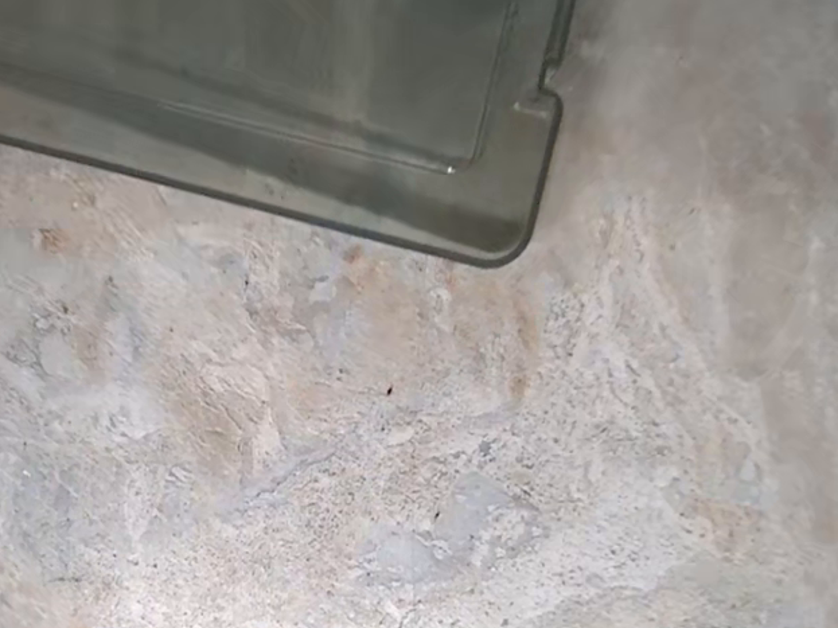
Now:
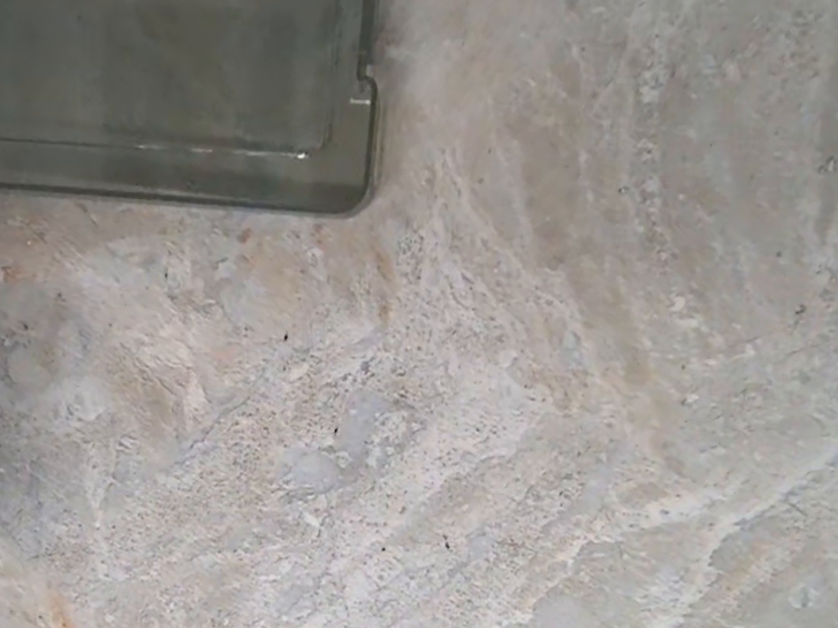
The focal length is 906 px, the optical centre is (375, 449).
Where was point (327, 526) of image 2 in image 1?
[411, 621]
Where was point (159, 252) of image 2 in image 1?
[241, 251]
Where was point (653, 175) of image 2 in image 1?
out of view
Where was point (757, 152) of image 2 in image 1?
out of view
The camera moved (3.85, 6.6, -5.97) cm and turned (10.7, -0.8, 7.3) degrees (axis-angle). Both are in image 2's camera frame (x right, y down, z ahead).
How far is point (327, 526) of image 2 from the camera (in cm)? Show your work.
Match in image 1: (411, 621)
Lens distortion: small, but non-square pixels can throw off triangulation
Depth by eye ≈ 30.5 cm
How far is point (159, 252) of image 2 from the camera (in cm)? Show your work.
Match in image 1: (241, 251)
Lens distortion: small, but non-square pixels can throw off triangulation
Depth by eye ≈ 31.9 cm
